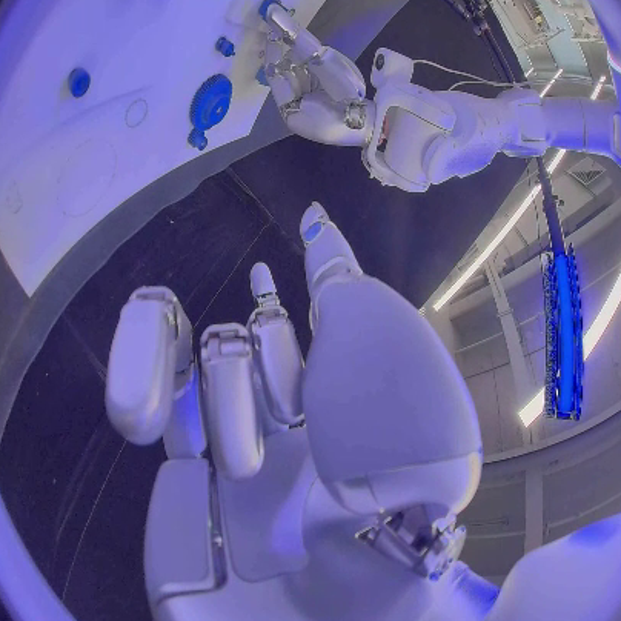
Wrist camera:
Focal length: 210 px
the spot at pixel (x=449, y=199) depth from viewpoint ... 0.97 metres.
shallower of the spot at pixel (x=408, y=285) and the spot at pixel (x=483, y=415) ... The spot at pixel (x=408, y=285).
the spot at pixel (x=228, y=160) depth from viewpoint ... 0.37 metres.
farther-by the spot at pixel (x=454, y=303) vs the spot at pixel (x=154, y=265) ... 2.17 metres.
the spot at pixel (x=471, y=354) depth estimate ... 2.44 metres.
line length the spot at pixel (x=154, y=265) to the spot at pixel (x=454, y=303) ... 3.63 metres.
